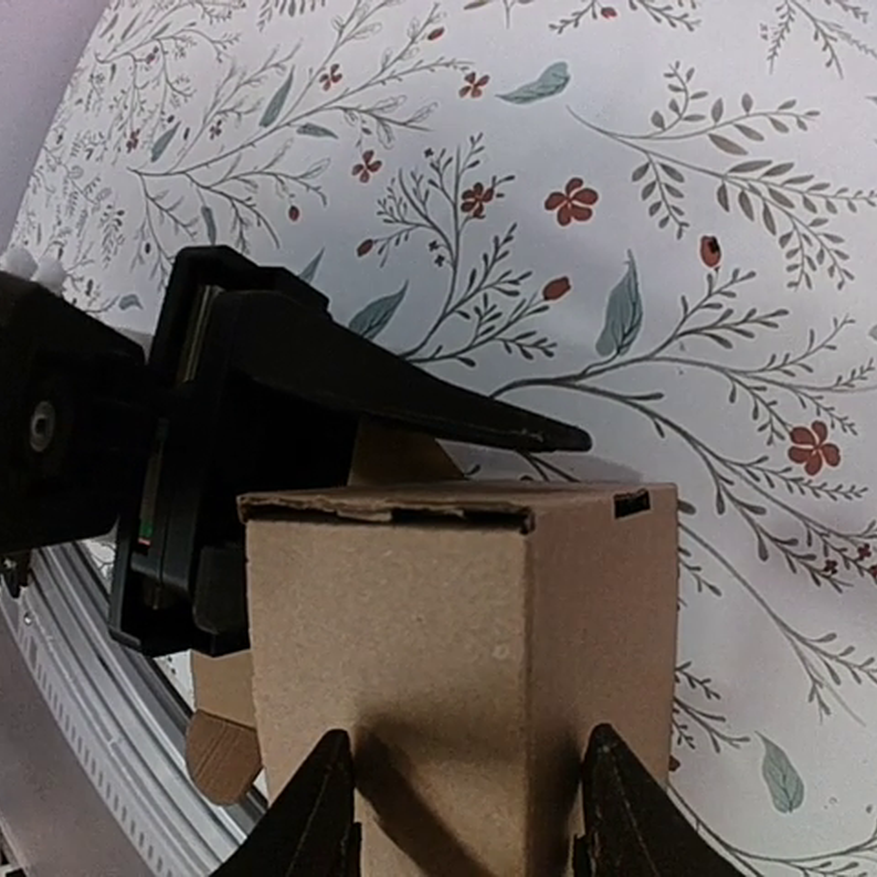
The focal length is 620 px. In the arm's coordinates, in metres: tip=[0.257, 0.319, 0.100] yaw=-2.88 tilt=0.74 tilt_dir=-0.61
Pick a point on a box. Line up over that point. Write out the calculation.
Box: pixel (463, 625)
Going straight down, the gripper lands at: (466, 755)
Gap right in the image ≈ 0.007 m
Gap up in the image ≈ 0.025 m
Image right, in the arm's axes = (cos(yaw), sin(yaw)) = (cos(-2.88), sin(-2.88)) = (-0.966, -0.259)
Image up, in the arm's axes = (-sin(yaw), cos(yaw)) = (0.259, -0.966)
Move = gap right × image right + gap up × image up = 0.007 × (-0.966, -0.259) + 0.025 × (0.259, -0.966) = (0.000, -0.026) m
Target = tip + move = (0.257, 0.319) + (0.000, -0.026) = (0.257, 0.293) m
Distance to move = √(0.000² + (-0.026)²) = 0.026 m
Lined up before the move (within 0.02 m)? 0.026 ≥ 0.02, so no
